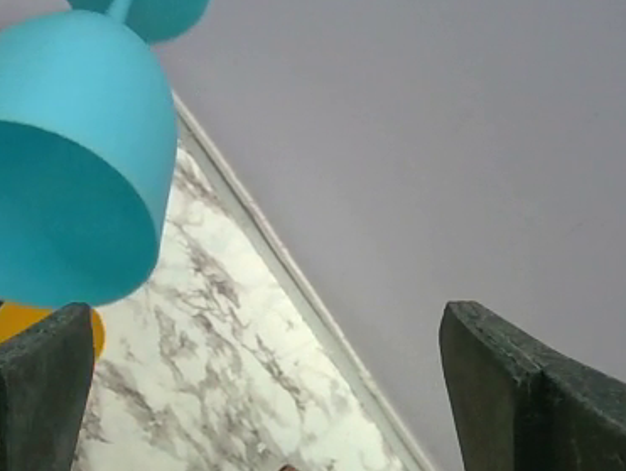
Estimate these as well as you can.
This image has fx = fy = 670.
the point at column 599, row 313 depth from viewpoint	59.6 cm
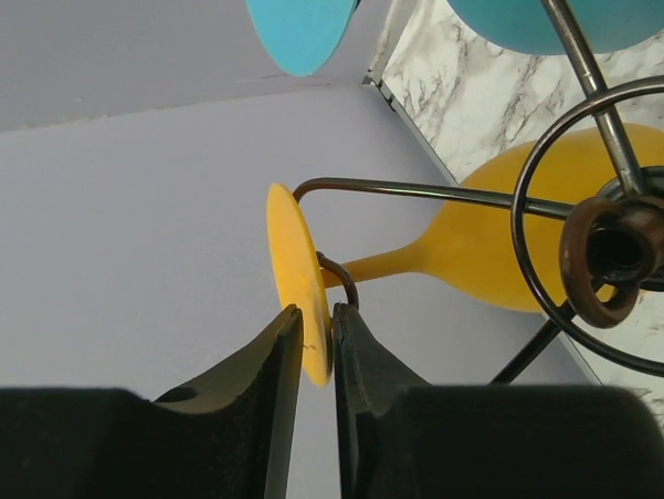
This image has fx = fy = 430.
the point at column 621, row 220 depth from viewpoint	7.3 cm
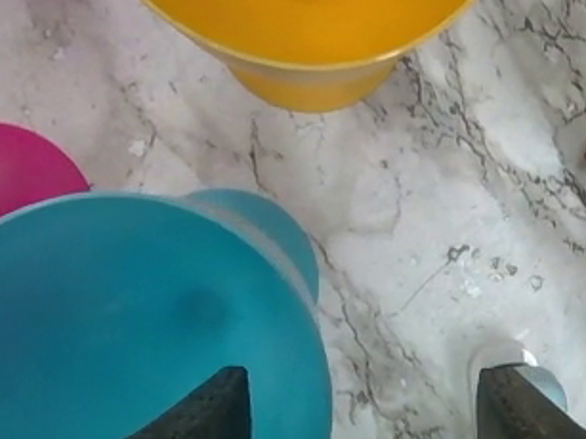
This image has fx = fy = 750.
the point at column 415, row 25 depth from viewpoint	14.7 cm
